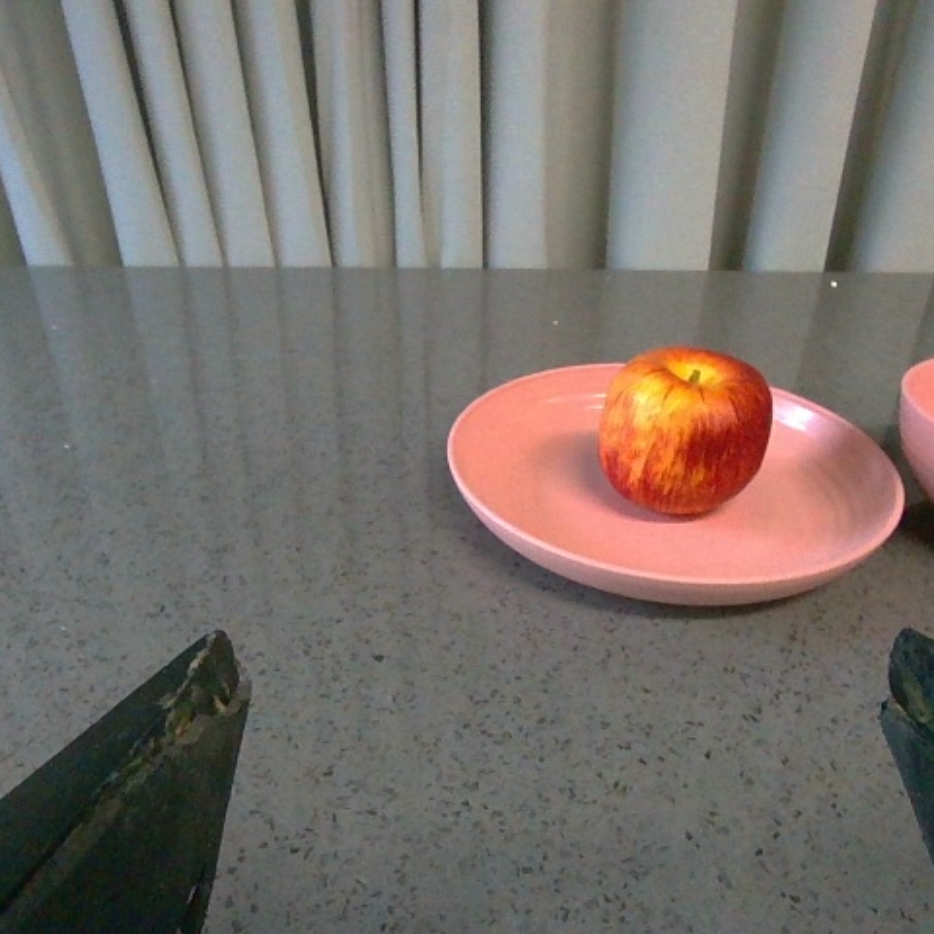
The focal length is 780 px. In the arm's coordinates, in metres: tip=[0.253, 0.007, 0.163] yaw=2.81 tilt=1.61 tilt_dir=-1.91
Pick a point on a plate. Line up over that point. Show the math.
Plate: at (530, 456)
Where the gripper would land: below the image
Error right in the image ≈ 0.019 m
Error up in the image ≈ 0.256 m
Image right, in the arm's axes = (cos(yaw), sin(yaw)) = (cos(2.81), sin(2.81)) = (-0.946, 0.326)
Image up, in the arm's axes = (-sin(yaw), cos(yaw)) = (-0.326, -0.946)
Move = error right · image right + error up · image up = 0.019 · (-0.946, 0.326) + 0.256 · (-0.326, -0.946) = (-0.101, -0.236) m
Goal = tip + move = (0.253, 0.007) + (-0.101, -0.236) = (0.152, -0.229) m
Length of the move = √((-0.101)² + (-0.236)²) = 0.257 m
Lined up to begin with (within 0.02 m)? 0.257 ≥ 0.02, so no
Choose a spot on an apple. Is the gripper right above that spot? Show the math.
Apple: at (687, 427)
Where the gripper would land: below the image
Error right in the image ≈ 0.073 m
Error up in the image ≈ 0.196 m
Image right, in the arm's axes = (cos(yaw), sin(yaw)) = (cos(2.81), sin(2.81)) = (-0.946, 0.326)
Image up, in the arm's axes = (-sin(yaw), cos(yaw)) = (-0.326, -0.946)
Move = error right · image right + error up · image up = 0.073 · (-0.946, 0.326) + 0.196 · (-0.326, -0.946) = (-0.133, -0.162) m
Goal = tip + move = (0.253, 0.007) + (-0.133, -0.162) = (0.120, -0.155) m
Length of the move = √((-0.133)² + (-0.162)²) = 0.210 m
Lined up (within 0.02 m)? 0.210 ≥ 0.02, so no
